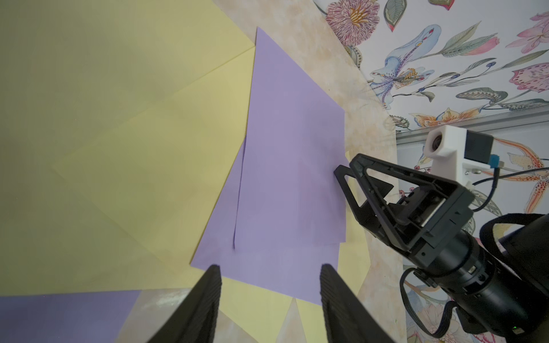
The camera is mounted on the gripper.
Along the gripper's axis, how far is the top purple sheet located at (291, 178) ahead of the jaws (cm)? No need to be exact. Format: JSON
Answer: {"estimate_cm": 12}
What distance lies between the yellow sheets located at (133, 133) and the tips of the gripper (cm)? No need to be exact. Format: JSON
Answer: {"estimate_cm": 11}
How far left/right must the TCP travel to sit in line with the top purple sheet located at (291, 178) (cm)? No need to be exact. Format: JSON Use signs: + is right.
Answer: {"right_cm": 2}
